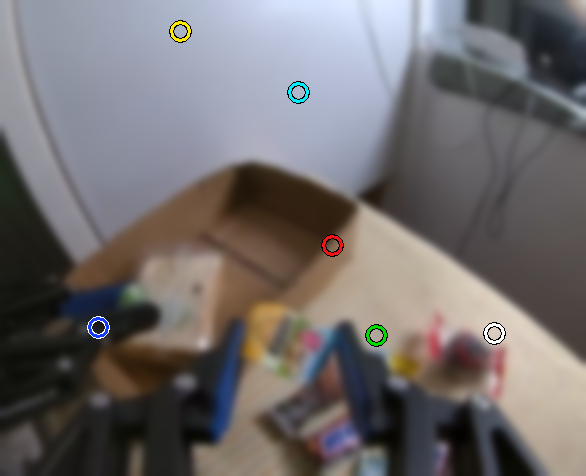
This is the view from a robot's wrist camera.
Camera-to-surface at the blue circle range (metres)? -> around 0.118 meters
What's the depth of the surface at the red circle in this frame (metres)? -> around 0.222 meters
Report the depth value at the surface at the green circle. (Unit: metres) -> around 0.230 meters
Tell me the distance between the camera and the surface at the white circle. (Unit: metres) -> around 0.215 meters
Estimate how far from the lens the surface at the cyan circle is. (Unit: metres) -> around 0.368 meters
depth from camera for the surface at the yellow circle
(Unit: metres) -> around 0.221 meters
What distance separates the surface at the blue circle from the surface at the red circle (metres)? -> around 0.172 meters
